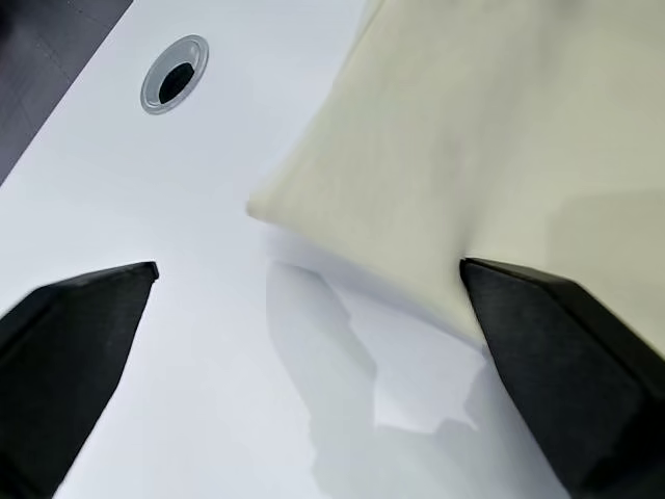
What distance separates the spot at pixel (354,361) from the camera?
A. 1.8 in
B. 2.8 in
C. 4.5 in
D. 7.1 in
C

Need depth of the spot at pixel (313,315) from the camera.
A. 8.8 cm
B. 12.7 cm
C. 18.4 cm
B

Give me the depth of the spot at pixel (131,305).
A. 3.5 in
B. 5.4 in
A

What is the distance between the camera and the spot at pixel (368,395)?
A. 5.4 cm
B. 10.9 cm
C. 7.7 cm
B

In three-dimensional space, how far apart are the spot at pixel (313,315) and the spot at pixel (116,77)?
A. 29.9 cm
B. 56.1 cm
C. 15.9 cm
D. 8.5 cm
A

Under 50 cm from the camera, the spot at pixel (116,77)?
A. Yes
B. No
A

